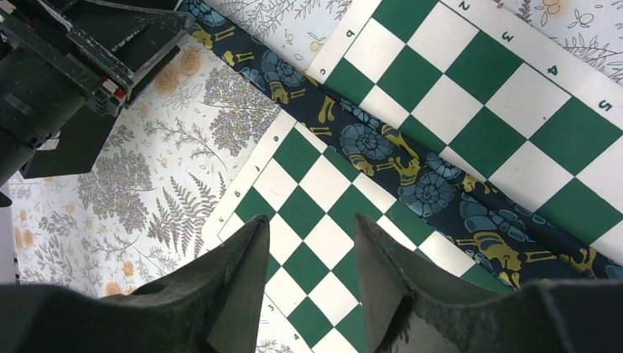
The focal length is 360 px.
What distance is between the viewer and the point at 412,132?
0.921ft

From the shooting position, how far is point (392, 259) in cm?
9.4

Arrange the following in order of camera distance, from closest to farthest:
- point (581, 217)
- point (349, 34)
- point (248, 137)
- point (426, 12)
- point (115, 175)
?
1. point (581, 217)
2. point (426, 12)
3. point (349, 34)
4. point (248, 137)
5. point (115, 175)

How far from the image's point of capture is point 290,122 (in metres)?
0.330

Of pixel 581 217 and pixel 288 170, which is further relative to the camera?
pixel 288 170

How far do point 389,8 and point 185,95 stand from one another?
22.7cm

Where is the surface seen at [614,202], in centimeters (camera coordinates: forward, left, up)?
(22.6, -19.2, -1.6)

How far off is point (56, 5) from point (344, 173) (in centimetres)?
24.4

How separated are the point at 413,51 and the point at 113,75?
0.221 metres

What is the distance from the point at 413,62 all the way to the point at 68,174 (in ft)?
1.435

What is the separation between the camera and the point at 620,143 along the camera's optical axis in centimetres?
22.2

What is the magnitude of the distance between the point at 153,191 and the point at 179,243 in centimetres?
7.0

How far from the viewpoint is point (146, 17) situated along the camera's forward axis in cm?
28.7

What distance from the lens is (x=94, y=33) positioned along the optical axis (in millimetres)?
265

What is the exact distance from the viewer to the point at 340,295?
32.5 cm

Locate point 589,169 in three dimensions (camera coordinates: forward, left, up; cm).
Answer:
(23.0, -17.9, 0.4)

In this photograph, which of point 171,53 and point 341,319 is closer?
point 341,319

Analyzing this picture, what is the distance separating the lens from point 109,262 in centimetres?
48.4

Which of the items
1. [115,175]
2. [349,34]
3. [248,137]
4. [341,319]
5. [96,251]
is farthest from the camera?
[96,251]

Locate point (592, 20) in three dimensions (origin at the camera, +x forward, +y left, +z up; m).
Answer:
(0.223, -0.175, 0.097)

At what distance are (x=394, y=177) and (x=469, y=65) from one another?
9.6 cm

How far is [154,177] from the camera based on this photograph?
424mm

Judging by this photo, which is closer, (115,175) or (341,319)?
(341,319)
